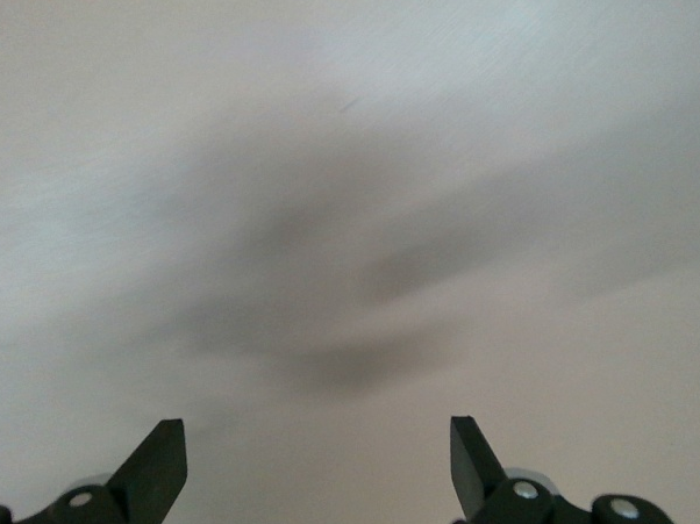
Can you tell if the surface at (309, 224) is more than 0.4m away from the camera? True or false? False.
